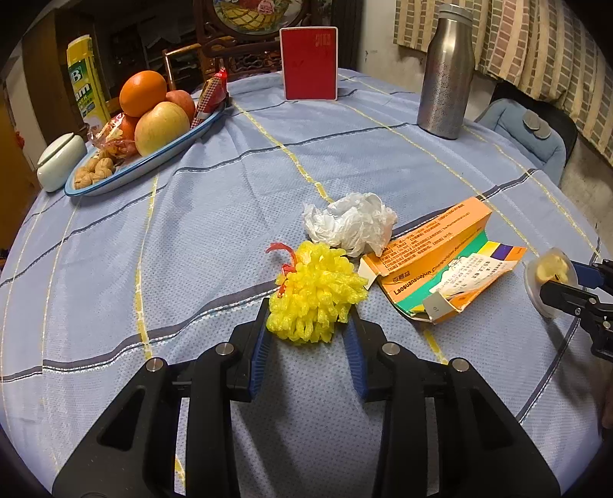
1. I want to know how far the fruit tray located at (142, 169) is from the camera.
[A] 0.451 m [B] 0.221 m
[B] 0.221 m
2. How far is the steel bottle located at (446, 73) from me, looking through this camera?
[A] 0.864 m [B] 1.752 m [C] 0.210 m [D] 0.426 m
[C] 0.210 m
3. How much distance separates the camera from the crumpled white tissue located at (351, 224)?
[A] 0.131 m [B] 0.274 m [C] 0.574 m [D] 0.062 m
[A] 0.131 m
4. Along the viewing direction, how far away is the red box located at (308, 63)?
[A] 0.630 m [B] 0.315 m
[B] 0.315 m
